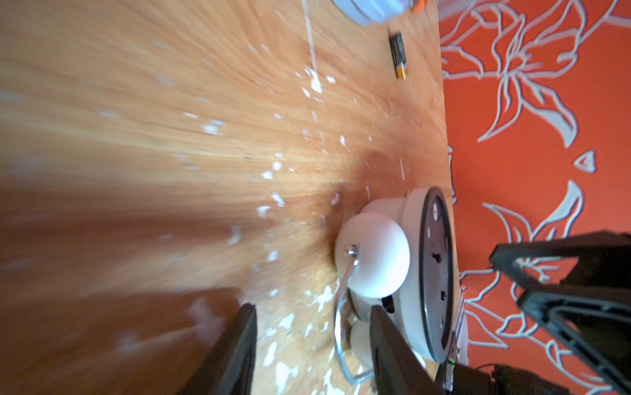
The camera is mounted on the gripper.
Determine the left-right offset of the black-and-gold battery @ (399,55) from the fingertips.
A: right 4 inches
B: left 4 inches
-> A
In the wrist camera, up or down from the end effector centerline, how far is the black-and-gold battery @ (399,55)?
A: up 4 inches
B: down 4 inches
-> A
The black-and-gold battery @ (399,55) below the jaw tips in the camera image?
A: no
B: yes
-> A
